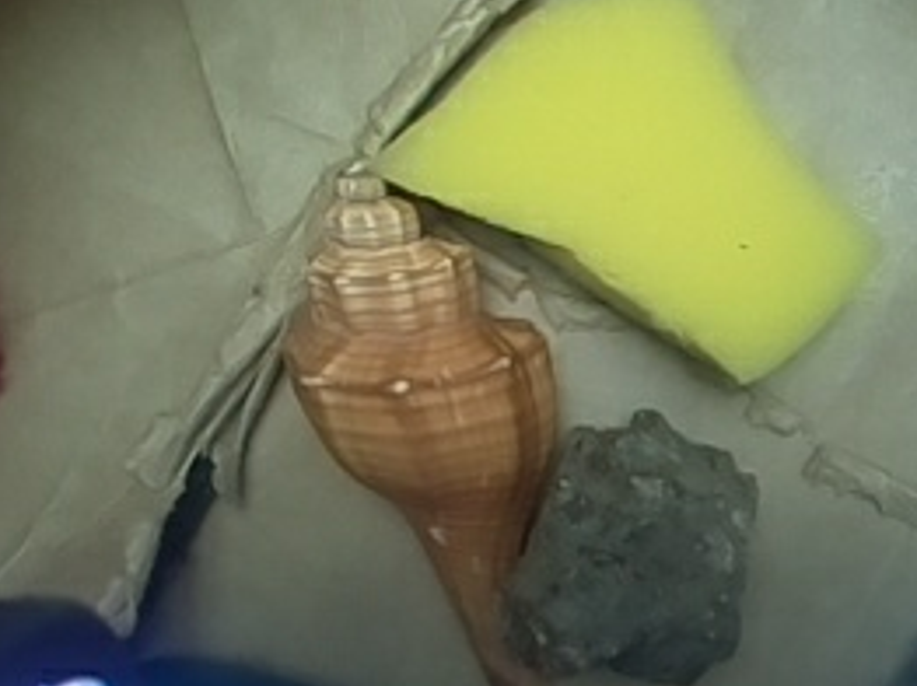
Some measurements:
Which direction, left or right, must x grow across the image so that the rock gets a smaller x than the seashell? Left.
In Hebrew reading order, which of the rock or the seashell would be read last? The seashell.
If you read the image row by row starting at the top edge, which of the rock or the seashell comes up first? The seashell.
